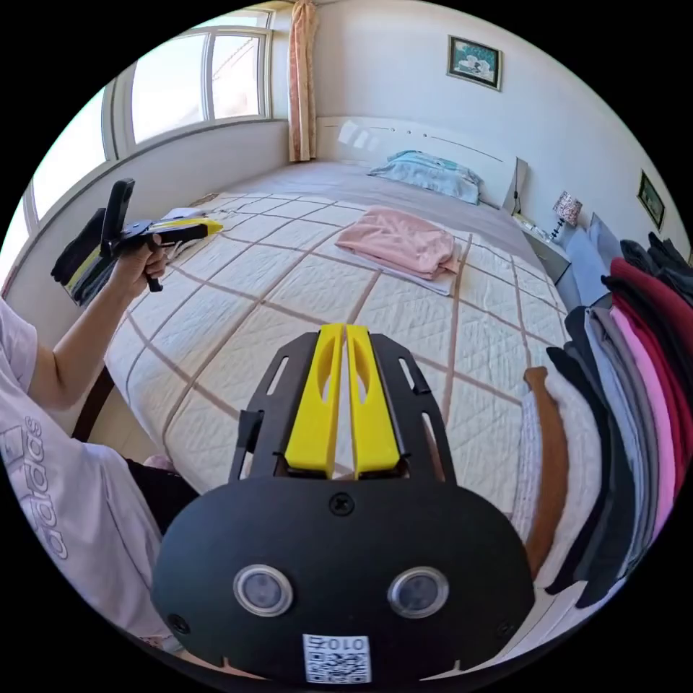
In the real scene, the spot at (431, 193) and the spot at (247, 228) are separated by 115.8 cm, point to point.
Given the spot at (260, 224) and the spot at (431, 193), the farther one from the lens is the spot at (431, 193).
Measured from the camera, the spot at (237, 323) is 33.4 cm away.
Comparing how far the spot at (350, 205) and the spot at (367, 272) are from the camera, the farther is the spot at (350, 205).
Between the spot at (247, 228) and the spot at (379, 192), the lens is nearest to the spot at (247, 228).
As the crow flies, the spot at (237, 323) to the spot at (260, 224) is 47.1 cm.
